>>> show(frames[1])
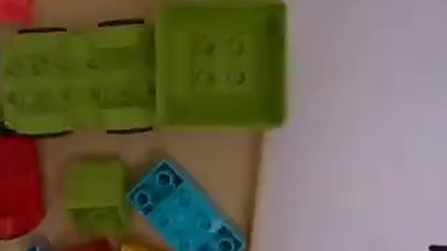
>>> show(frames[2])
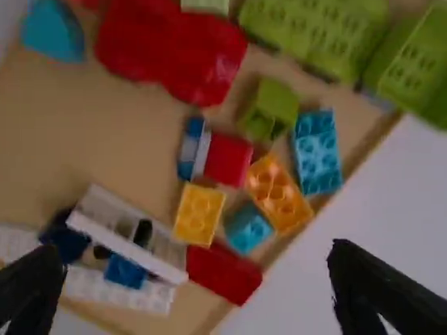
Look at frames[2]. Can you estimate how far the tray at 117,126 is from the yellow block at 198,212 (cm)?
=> 9.2 cm
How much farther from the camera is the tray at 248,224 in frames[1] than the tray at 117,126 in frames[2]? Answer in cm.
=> 7.1 cm
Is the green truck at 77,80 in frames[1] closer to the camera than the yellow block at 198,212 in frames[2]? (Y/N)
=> N
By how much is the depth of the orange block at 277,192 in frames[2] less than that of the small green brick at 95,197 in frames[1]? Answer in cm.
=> 6.0 cm
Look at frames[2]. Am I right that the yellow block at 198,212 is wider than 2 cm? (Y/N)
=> Y
